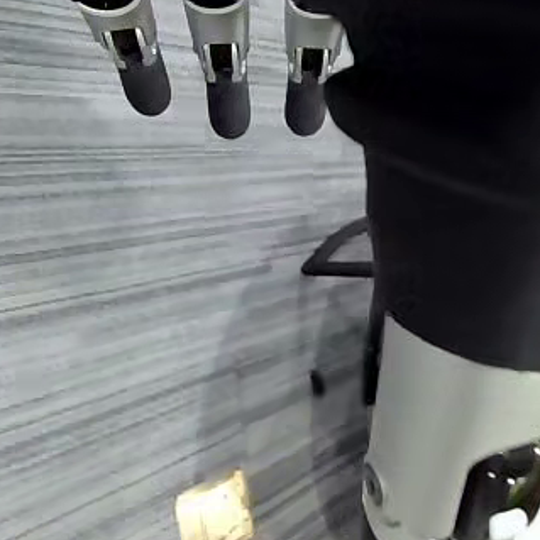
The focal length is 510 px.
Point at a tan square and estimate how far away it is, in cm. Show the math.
Pixel: (214, 520)
Edges: (177, 526), (253, 514)
Size in the image = √((253 − 177)² + (526 − 514)²) = 77 px
Real size ≈ 11.3 cm
Distance = focal length × real size ÷ size in the image = 510 × 11.3 ÷ 77 = 74.8 cm
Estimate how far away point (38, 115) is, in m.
0.589
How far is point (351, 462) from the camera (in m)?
0.899
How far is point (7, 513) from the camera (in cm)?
54.4
